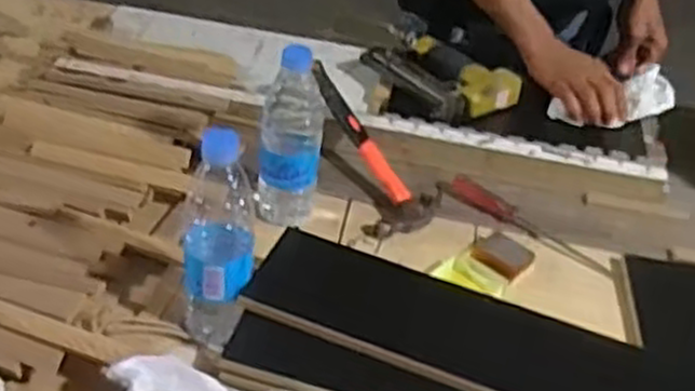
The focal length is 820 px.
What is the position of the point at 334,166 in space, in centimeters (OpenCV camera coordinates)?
(-1.7, -3.5, 100.0)

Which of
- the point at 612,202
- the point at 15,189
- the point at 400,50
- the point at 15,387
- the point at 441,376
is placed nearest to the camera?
the point at 15,387

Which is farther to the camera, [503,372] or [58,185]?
[58,185]

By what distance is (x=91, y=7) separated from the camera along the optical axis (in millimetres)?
1274

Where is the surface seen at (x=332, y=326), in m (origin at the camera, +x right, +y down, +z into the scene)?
(-0.014, 0.126, 0.782)

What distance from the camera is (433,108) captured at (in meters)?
1.036

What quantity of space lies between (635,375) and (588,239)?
0.801 ft

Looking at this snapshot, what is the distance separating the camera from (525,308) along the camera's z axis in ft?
2.728

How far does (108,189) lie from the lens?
0.899 metres

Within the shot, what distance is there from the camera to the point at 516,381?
80.7 centimetres

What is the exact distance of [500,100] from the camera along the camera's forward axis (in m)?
1.054

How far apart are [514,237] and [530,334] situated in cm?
15.5

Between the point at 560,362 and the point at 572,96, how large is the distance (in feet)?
1.301

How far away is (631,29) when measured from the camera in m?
1.183

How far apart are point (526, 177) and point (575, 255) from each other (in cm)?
12.3

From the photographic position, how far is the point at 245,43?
1.206 meters

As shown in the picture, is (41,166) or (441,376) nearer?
(441,376)

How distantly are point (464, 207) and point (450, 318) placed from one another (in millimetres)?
185

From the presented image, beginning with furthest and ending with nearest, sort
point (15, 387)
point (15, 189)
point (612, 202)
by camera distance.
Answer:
point (612, 202)
point (15, 189)
point (15, 387)

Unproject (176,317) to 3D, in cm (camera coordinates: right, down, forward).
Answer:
(-16.6, 11.8, 78.8)

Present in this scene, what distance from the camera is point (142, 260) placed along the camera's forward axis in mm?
843

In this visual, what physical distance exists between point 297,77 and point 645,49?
0.598 m
